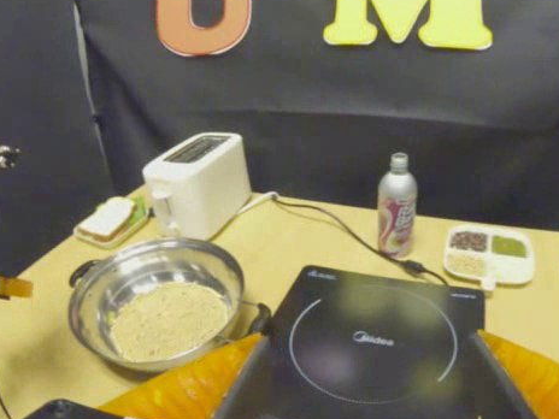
Query: How far into the scene is the snack dish seen at x=489, y=254, counting from the camera? I need it in cm. A rough figure will do. Digits only.
Result: 60
Query: Camera distance of the induction cooktop seen at x=371, y=377? I need it in cm. A rough figure will do. Digits only.
Result: 38
Query: In this photo, does the can seen at x=396, y=205 lie less than 20 cm from the point the shot was taken from?
Result: no
Query: What is the depth value of the surface at x=424, y=348? I need it in cm. A rough figure will do. Digits only.
Result: 40
Query: Which is the closer of the two, the surface at x=425, y=414 or the surface at x=62, y=376?
Result: surface at x=425, y=414
Query: Measured from the camera, is the surface at x=258, y=51 farther than the surface at x=419, y=257?
Result: yes
